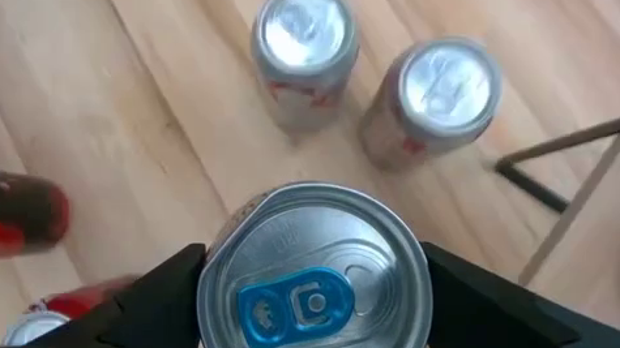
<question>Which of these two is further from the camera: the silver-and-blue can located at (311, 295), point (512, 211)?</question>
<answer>Point (512, 211).</answer>
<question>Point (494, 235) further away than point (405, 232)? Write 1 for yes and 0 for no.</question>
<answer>1</answer>
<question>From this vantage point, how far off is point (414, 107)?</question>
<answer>23.5 centimetres.</answer>
